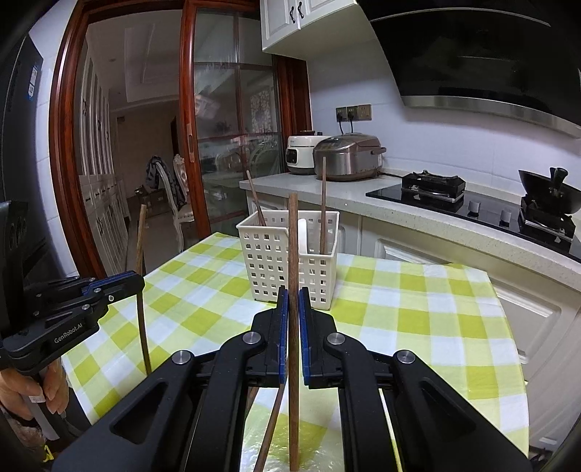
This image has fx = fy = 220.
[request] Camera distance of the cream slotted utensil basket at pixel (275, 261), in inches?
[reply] The cream slotted utensil basket at pixel (275, 261) sits about 13.6 inches away.
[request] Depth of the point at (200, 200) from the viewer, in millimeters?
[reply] Roughly 1205 millimeters from the viewpoint.
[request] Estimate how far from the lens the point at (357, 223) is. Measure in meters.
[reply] 0.685 meters.
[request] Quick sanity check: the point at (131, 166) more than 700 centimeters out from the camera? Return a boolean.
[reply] False
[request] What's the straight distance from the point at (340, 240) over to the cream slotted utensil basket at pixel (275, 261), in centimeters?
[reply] They're about 46.8 centimeters apart.
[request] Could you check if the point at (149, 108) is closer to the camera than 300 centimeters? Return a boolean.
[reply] False
